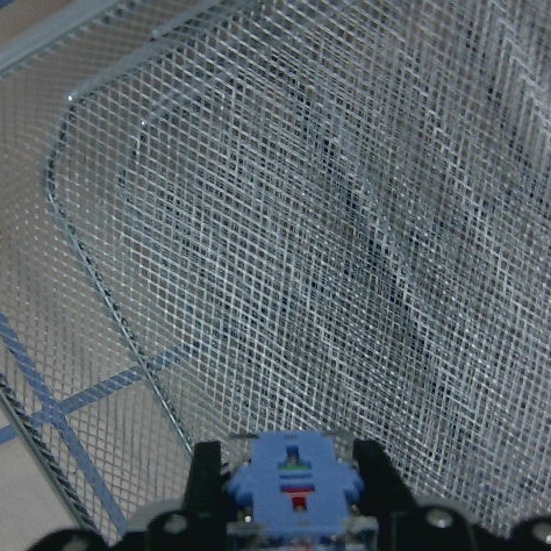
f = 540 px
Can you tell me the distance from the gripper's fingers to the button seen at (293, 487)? 1.1in
